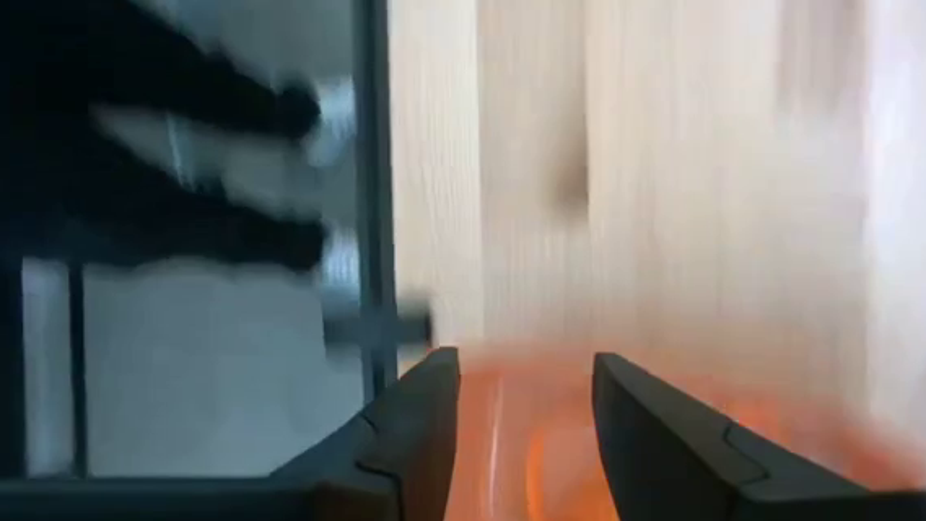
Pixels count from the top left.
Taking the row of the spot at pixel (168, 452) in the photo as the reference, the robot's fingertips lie above it.
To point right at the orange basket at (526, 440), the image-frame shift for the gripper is down.
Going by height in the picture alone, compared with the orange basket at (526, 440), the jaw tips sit higher.
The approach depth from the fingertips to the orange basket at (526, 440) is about 9.0 centimetres.
